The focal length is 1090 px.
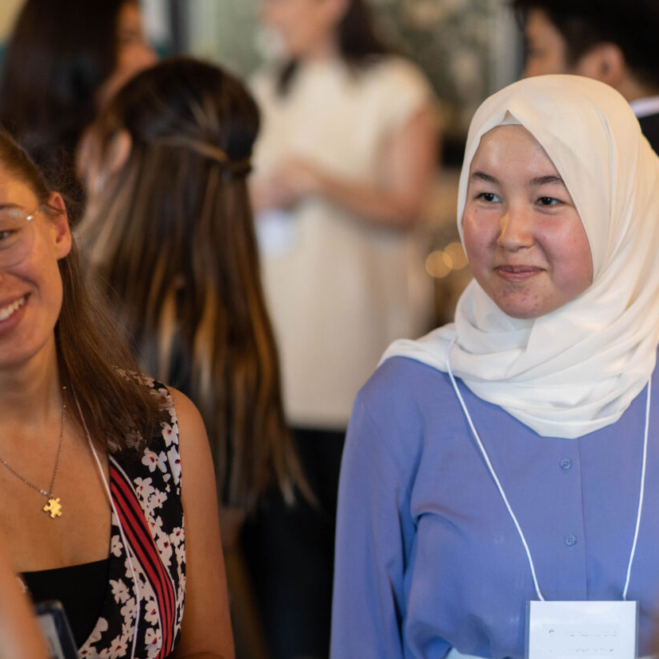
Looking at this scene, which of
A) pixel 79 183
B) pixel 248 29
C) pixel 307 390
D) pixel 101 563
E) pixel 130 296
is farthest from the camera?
pixel 248 29

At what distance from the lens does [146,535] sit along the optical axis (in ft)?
5.36

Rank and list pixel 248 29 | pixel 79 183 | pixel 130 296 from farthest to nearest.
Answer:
pixel 248 29, pixel 130 296, pixel 79 183

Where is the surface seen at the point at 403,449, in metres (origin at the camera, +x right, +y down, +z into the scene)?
(0.12, 0.20, 1.80)

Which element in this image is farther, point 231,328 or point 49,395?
point 231,328

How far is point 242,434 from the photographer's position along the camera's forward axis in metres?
2.38

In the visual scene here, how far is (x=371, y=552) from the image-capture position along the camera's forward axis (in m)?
1.80

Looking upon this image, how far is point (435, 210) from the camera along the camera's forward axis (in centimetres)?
466

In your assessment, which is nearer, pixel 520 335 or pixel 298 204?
pixel 520 335

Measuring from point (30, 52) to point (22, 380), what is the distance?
192 centimetres

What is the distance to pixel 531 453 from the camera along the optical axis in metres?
1.77

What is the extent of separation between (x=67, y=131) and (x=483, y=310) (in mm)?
1847

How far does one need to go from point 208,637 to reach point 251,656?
56.5 inches

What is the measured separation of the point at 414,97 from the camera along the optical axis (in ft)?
12.5

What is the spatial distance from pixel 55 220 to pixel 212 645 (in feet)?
2.35

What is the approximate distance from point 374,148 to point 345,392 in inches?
34.1

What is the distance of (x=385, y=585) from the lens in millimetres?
1796

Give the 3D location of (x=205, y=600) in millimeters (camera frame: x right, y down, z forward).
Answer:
(-196, 430, 1720)

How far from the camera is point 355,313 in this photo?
149 inches

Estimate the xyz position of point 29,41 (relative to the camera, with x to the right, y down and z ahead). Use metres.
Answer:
(-0.91, -0.87, 3.28)

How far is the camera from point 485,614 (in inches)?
66.9

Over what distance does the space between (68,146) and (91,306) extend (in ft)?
4.84

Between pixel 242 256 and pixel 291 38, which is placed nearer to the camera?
pixel 242 256
